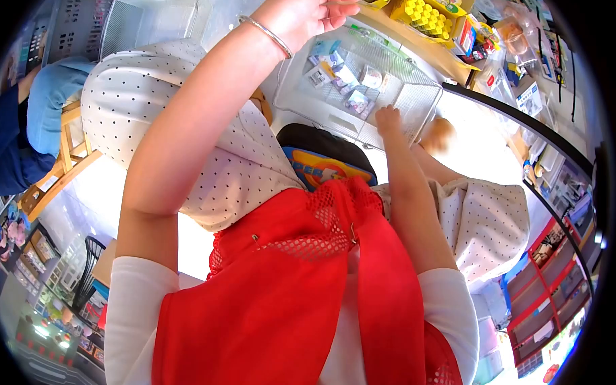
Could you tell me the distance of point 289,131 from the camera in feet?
1.572

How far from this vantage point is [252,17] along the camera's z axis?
12.1 centimetres

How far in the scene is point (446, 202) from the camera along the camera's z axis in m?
0.299

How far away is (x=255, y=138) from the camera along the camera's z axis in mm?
335

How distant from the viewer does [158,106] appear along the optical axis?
173 millimetres

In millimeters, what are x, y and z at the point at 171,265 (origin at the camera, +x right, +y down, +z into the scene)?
(-151, 82, 186)

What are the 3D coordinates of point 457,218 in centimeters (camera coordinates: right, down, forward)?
(26.4, 4.4, 29.4)

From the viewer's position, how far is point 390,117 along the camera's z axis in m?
0.490

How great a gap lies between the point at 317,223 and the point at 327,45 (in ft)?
1.453

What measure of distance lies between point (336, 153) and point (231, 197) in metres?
0.246

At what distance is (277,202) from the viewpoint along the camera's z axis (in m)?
0.320

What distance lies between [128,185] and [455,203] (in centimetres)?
47.8

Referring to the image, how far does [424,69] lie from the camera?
50.4cm

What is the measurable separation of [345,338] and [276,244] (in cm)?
13.3

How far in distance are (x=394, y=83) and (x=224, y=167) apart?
54.4 cm

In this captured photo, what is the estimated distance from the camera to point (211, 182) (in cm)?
26.6

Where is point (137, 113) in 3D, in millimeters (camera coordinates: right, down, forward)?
(-183, -88, 157)
